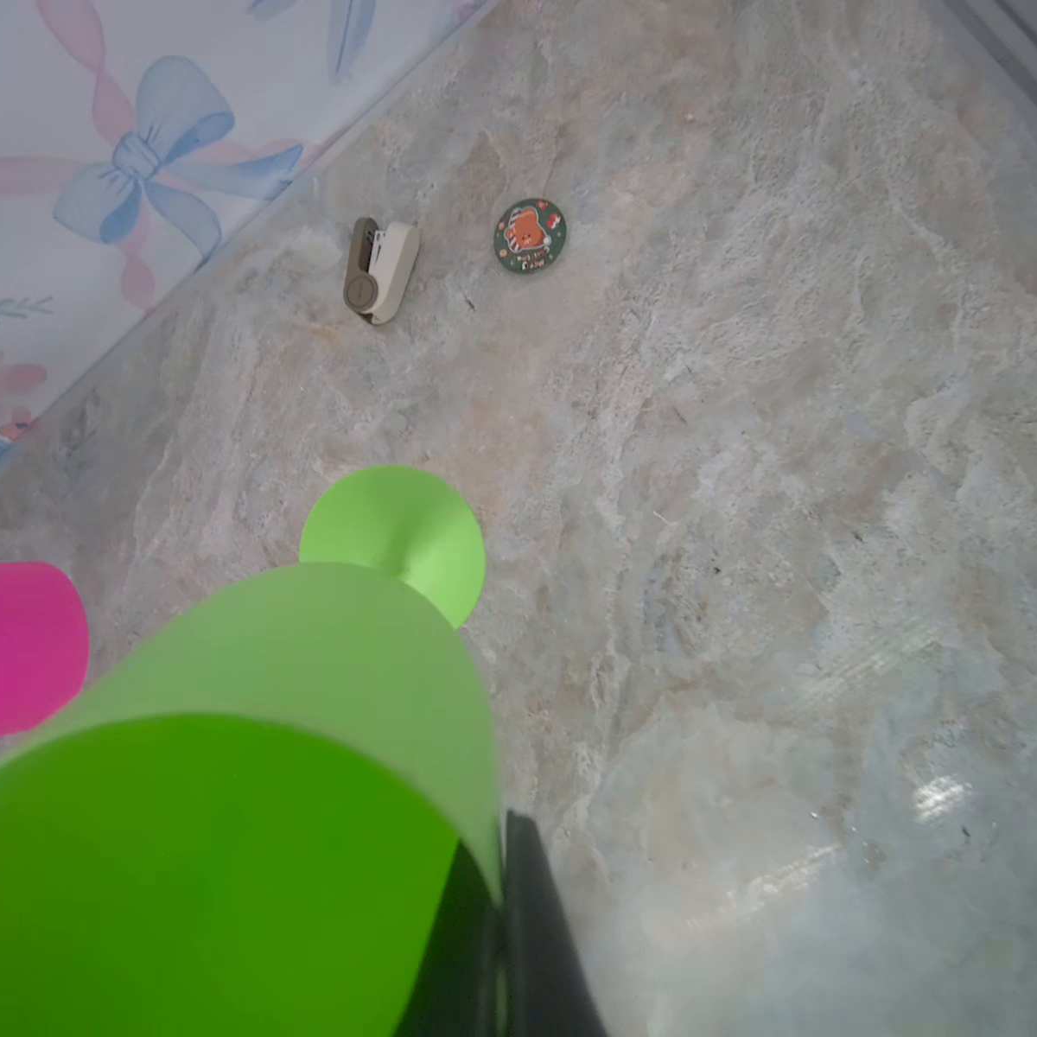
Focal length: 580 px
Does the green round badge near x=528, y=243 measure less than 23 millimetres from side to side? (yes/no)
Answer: No.
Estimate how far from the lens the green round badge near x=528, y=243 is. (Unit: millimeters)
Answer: 390
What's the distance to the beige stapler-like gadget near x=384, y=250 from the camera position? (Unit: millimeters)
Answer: 402
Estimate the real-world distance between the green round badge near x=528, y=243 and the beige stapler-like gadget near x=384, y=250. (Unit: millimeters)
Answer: 100
